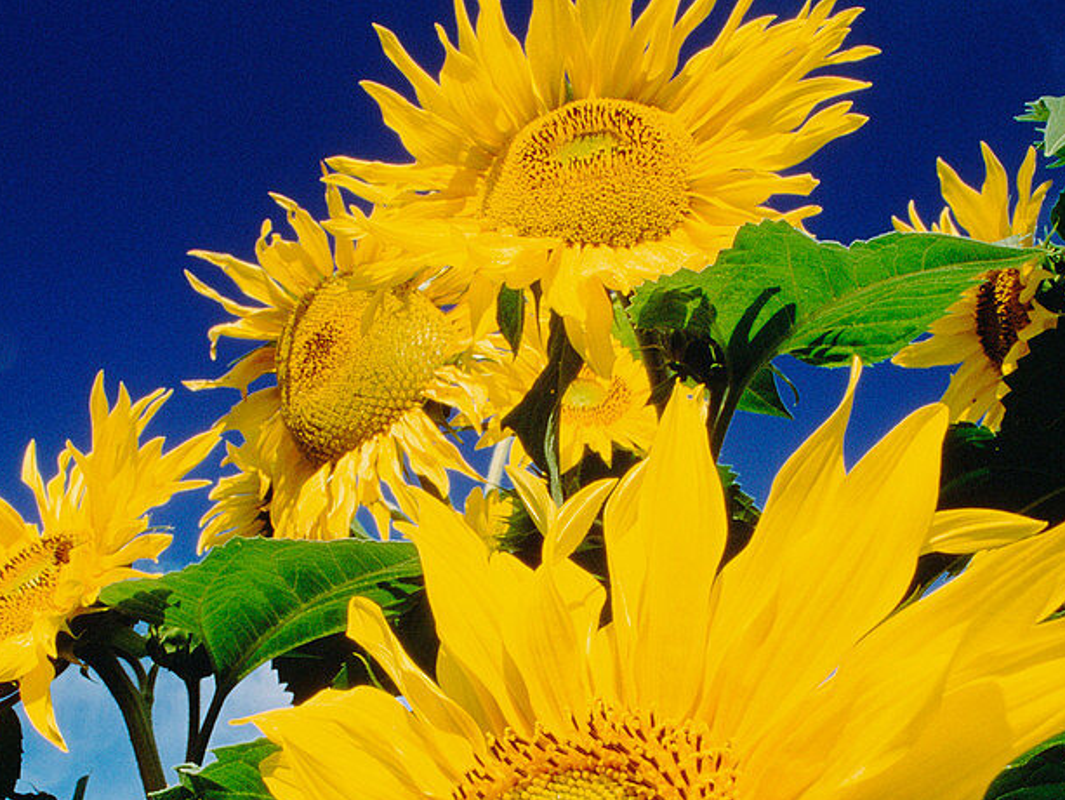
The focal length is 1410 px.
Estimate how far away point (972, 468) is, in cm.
39.6
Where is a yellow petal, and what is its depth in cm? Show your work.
Pixel: (666, 559)
Endpoints: (655, 708), (678, 390)
Span in the image = √((678 - 655)² + (708 - 390)²) = 319 px
Physical span ≈ 7.0 cm
Depth = focal length × physical span / span in the image = 1410 × 7.0 / 319 = 30.9 cm
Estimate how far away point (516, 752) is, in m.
0.346
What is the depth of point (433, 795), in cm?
34.4
